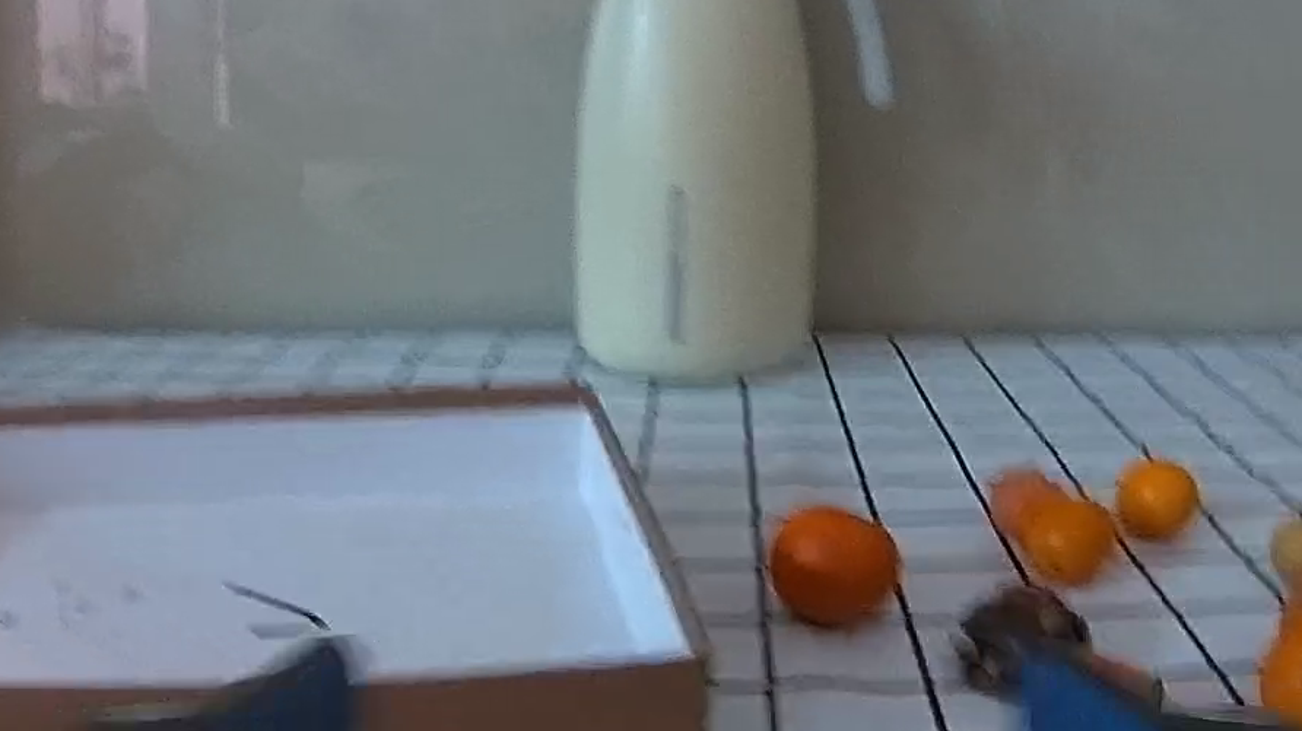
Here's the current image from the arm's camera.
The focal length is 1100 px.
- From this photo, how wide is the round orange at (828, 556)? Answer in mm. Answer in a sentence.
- The width of the round orange at (828, 556) is 42 mm.
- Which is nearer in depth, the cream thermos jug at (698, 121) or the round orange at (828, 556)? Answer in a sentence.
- Depth-wise, of the cream thermos jug at (698, 121) and the round orange at (828, 556), the nearer is the round orange.
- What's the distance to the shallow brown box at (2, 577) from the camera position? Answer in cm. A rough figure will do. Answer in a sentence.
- Along the camera's viewing axis, the shallow brown box at (2, 577) is 34 cm out.
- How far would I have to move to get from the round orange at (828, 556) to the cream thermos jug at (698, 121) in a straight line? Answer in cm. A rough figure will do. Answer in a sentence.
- As the crow flies, the round orange at (828, 556) to the cream thermos jug at (698, 121) is 29 cm.
